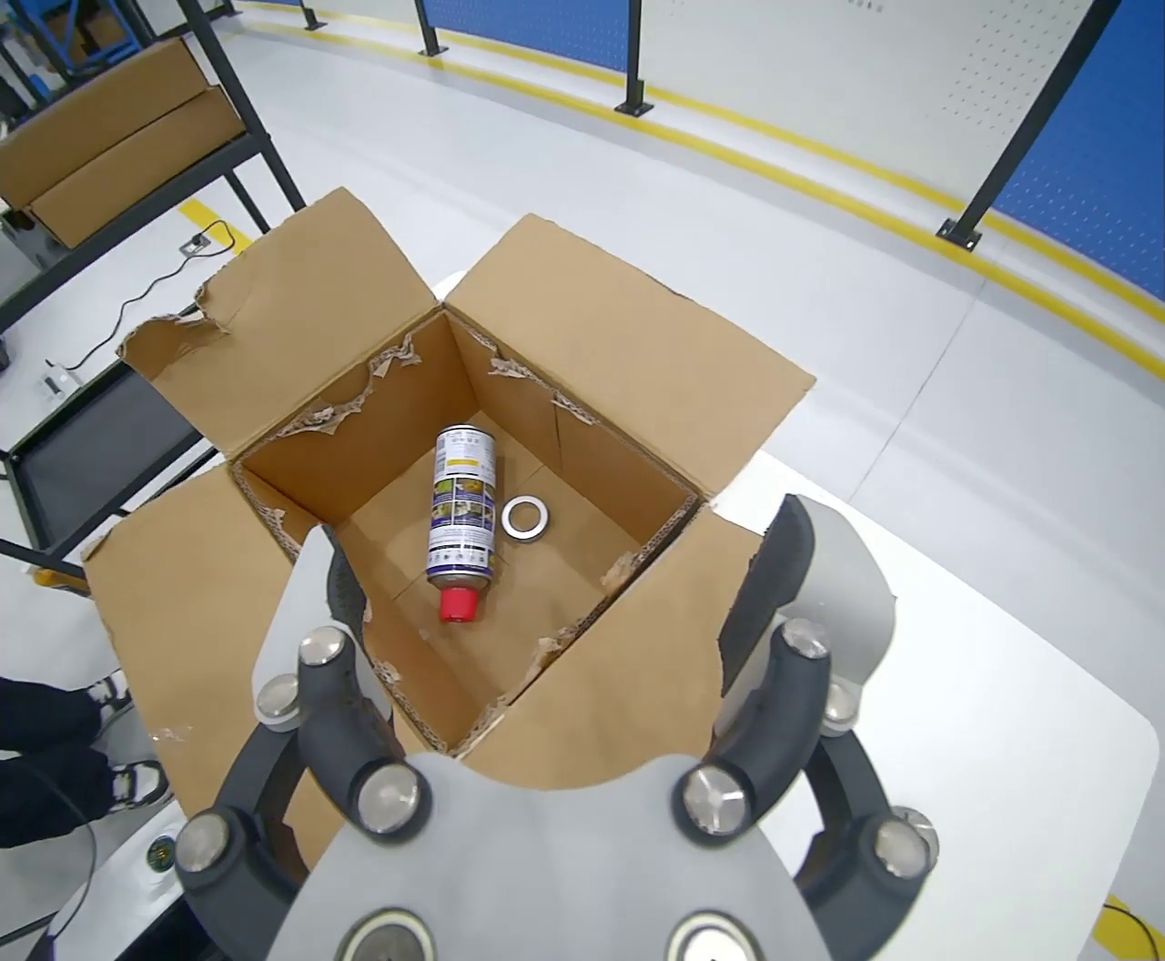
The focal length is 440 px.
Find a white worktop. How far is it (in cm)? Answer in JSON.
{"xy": [955, 692], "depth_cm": 37.2}
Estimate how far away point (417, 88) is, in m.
2.22
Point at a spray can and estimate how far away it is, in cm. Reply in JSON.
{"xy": [461, 501], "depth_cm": 42.0}
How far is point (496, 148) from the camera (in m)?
1.89
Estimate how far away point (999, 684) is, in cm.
37.0
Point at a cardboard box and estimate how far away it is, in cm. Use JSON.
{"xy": [593, 447], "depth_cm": 38.4}
